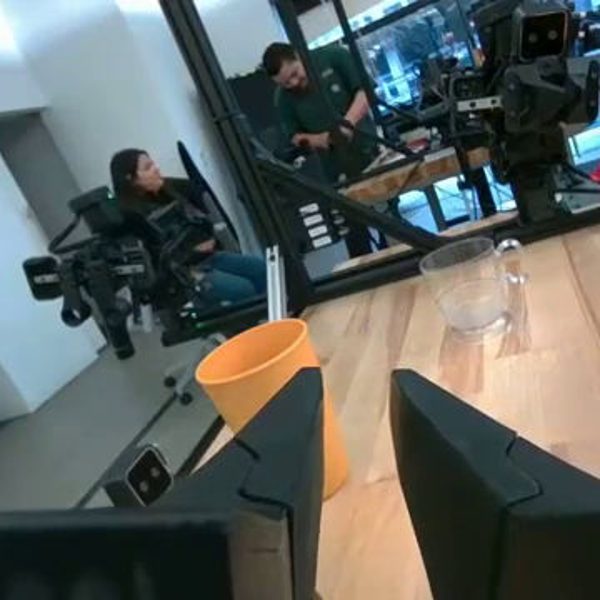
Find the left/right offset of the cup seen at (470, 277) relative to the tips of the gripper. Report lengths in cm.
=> Right by 13.6 centimeters
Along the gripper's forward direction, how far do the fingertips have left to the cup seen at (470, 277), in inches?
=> About 16.0 inches
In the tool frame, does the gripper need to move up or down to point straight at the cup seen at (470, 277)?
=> Down
